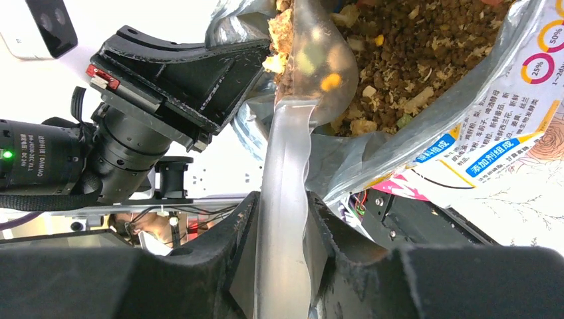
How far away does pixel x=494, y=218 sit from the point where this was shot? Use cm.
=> It's about 30.4 cm away.
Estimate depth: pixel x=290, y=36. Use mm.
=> Maybe 165 mm.
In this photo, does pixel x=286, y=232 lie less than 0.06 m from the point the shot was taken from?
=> no
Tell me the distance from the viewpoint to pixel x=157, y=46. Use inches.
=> 8.7 in.
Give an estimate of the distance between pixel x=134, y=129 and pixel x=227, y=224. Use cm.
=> It comes to 17.4 cm.
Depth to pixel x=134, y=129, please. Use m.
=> 0.231 m or so.
